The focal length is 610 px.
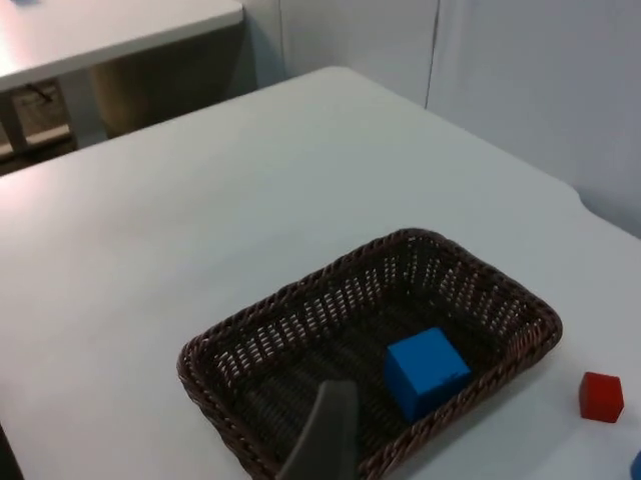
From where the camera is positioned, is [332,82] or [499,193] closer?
[499,193]

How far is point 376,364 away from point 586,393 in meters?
0.18

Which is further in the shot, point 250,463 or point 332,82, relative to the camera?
point 332,82

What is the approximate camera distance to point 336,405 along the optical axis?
0.10 m

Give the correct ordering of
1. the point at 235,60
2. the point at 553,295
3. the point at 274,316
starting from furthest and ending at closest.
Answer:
the point at 235,60 > the point at 553,295 > the point at 274,316

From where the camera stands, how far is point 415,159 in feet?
2.76

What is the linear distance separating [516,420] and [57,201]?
1.917 ft

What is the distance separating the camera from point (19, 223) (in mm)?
729

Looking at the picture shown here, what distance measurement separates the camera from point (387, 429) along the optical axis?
0.51m

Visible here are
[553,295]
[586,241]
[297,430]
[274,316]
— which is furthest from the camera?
[586,241]

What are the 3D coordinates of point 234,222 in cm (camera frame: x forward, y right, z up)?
(73.3, -10.2, 4.2)

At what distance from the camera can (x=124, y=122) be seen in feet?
4.77

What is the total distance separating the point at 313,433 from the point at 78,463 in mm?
468

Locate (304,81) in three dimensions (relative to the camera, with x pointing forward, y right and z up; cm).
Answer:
(101.6, -2.4, 29.3)

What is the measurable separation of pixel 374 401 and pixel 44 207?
0.48 meters

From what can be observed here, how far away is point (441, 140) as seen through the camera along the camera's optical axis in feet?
2.88

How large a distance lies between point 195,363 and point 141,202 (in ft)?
1.09

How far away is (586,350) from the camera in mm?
590

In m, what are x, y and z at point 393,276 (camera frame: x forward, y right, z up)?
(0.623, 0.076, -0.020)

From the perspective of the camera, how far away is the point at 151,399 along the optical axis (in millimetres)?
543

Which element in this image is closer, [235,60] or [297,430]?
[297,430]

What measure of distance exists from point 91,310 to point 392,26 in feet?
2.00

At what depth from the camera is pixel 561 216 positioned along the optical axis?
2.448ft
